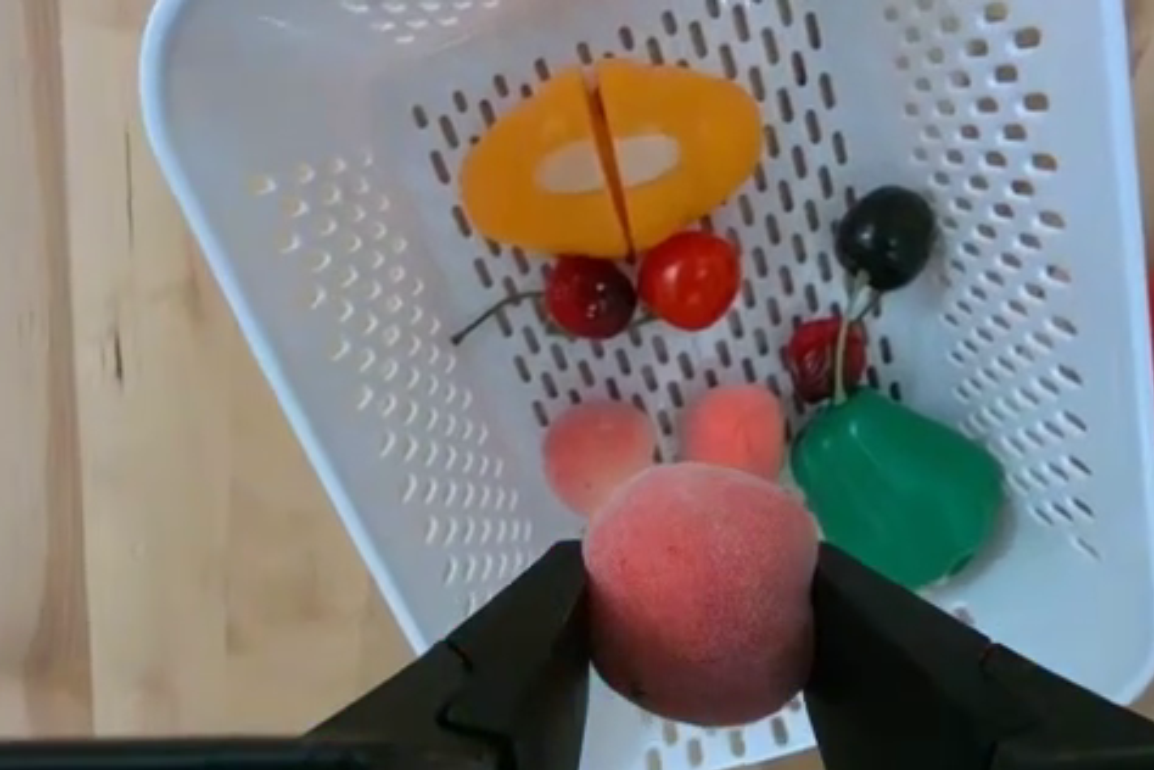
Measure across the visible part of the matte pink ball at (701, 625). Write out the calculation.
Actual size ≈ 3.1 cm
Opposite edges: (701, 464), (701, 724)
Apparent size = 724 − 464 = 260 px
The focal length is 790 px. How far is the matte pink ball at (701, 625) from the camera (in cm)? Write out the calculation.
Depth = focal length × actual size ÷ apparent size = 790 × 3.1 ÷ 260 = 9.4 cm
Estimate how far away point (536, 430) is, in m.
0.23
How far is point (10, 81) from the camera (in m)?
0.19
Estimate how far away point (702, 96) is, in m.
0.18
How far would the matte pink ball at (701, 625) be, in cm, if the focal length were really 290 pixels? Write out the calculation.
Depth = focal length × actual size ÷ apparent size = 290 × 3.1 ÷ 260 = 3.5 cm
